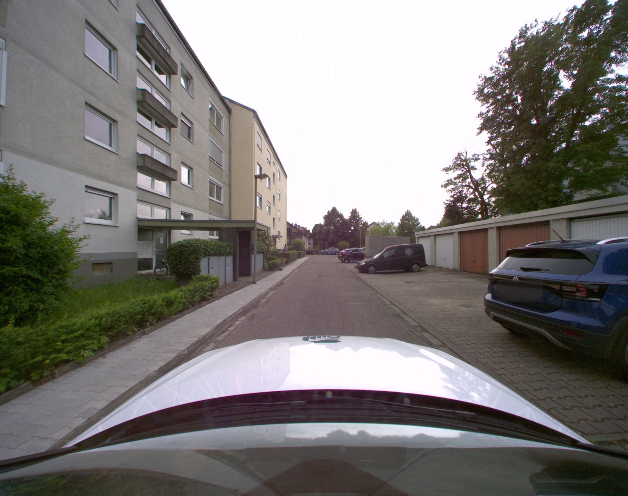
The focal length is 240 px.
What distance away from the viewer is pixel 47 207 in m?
3.83

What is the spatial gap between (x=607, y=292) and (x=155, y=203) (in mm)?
14055

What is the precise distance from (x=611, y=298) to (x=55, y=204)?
765cm

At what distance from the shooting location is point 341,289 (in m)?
8.52

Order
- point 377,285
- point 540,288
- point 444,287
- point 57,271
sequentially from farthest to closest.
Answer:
point 377,285
point 444,287
point 57,271
point 540,288

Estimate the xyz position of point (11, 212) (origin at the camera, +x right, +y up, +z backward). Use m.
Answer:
(-3.87, 0.45, -3.07)

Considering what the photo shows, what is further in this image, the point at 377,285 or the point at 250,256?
the point at 250,256

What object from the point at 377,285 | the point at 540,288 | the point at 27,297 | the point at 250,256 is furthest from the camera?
the point at 250,256

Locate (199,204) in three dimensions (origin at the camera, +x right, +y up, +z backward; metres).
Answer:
(-7.37, 2.81, -15.30)

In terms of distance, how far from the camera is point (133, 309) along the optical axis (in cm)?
377

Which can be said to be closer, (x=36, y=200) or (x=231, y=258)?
(x=36, y=200)

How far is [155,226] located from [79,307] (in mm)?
6536

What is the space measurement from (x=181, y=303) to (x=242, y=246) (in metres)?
7.08

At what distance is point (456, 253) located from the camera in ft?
45.0

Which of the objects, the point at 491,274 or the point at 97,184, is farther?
the point at 97,184

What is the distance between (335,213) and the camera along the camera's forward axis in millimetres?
55224

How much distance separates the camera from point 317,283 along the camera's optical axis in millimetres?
10074

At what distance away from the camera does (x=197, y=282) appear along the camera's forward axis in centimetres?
595

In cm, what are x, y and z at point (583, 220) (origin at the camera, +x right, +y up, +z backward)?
(826, 83, -707)

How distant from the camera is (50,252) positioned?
11.7ft

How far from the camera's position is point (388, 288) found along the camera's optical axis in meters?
8.61

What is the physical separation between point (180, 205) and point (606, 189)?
32702 mm

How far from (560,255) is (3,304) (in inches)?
291
